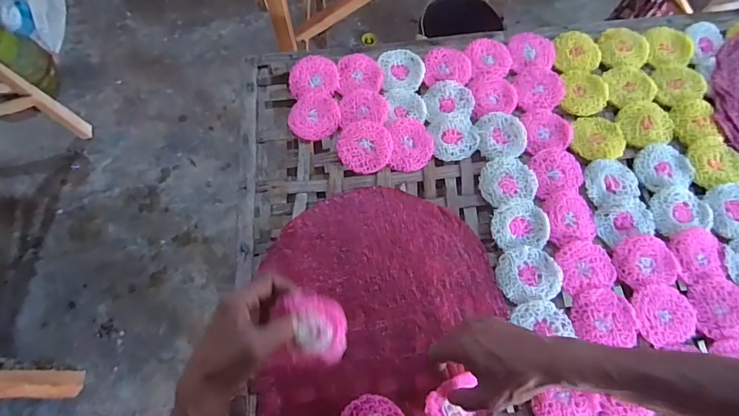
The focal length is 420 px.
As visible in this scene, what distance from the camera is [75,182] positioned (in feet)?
5.134

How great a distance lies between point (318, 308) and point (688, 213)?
51.6 centimetres

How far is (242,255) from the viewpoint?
22.38 inches

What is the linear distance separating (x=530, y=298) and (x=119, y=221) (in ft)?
4.706

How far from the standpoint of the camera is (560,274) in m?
0.540

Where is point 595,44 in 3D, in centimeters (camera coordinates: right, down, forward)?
(36.1, -26.2, 67.5)

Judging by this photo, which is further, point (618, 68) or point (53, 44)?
point (53, 44)

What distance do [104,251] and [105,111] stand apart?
0.594m

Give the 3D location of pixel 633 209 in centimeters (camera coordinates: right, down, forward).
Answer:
(35.7, 0.3, 57.2)

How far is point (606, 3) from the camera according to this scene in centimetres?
173.8

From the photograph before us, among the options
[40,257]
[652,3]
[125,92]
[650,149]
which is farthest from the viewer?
[125,92]

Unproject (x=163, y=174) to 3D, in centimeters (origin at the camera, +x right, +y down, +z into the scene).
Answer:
(-77.4, -12.5, 158.8)

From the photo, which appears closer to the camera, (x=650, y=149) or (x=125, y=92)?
(x=650, y=149)

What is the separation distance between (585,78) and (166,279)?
1380 mm

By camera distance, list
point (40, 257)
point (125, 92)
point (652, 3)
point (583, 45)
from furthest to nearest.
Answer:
1. point (125, 92)
2. point (40, 257)
3. point (652, 3)
4. point (583, 45)

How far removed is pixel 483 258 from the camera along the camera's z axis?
558mm

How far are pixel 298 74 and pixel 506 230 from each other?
0.385 m

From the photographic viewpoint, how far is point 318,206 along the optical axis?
583mm

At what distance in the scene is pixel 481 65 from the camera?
662 millimetres

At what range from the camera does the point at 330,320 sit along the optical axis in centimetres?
42.0

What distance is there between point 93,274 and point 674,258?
1.637 metres

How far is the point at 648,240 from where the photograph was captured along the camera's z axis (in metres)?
0.556

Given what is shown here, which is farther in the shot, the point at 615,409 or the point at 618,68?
the point at 618,68
